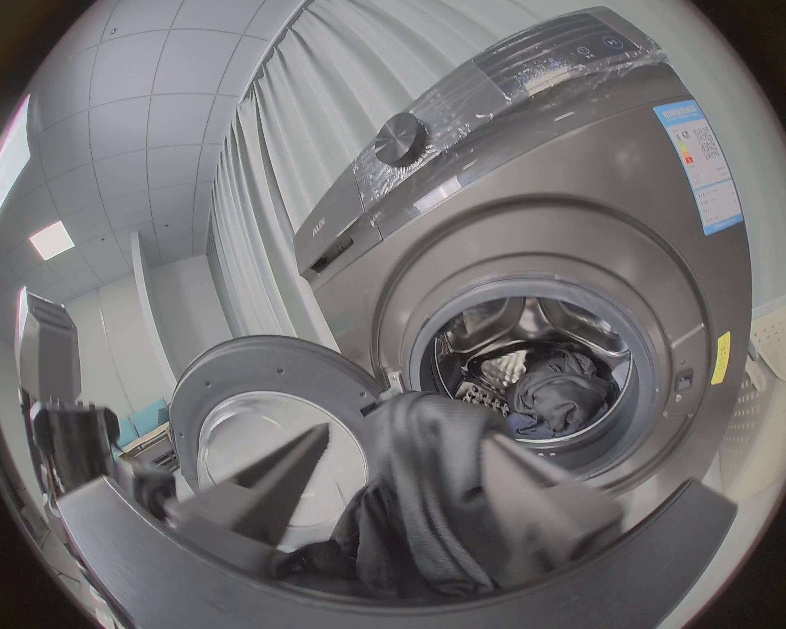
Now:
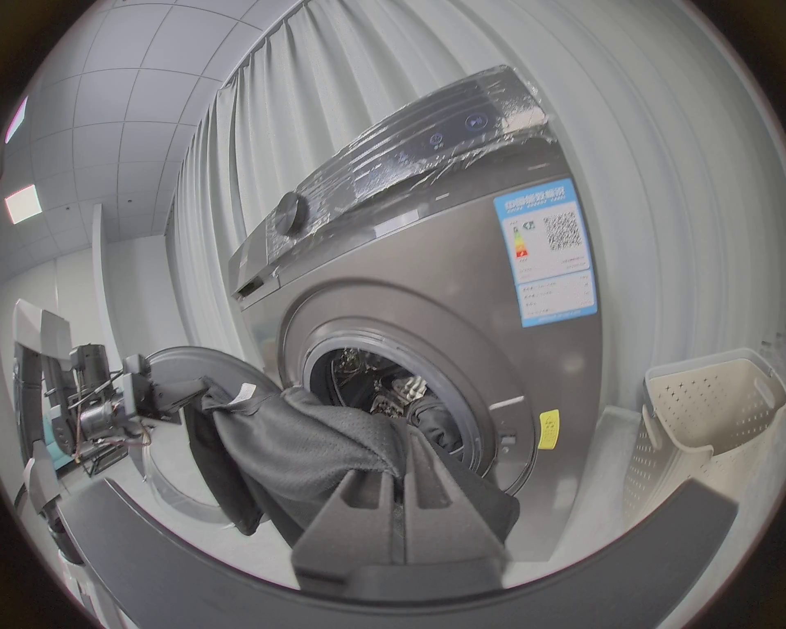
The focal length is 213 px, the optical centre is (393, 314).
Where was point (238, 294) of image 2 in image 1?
[311, 270]
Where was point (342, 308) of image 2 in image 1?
[486, 247]
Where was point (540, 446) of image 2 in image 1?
[713, 381]
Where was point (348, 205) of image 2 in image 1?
[498, 109]
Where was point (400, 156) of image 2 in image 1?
[551, 62]
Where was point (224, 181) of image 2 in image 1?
[263, 185]
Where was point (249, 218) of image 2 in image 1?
[294, 215]
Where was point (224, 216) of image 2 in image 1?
[267, 219]
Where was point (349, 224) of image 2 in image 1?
[500, 132]
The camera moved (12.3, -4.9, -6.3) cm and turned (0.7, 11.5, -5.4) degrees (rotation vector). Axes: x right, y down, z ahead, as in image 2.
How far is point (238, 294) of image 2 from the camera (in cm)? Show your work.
In image 1: (311, 270)
Lens distortion: too large to triangulate
Depth by eye ≈ 39.2 cm
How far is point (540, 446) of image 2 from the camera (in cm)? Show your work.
In image 1: (713, 381)
Lens distortion: too large to triangulate
Depth by eye ≈ 18.2 cm
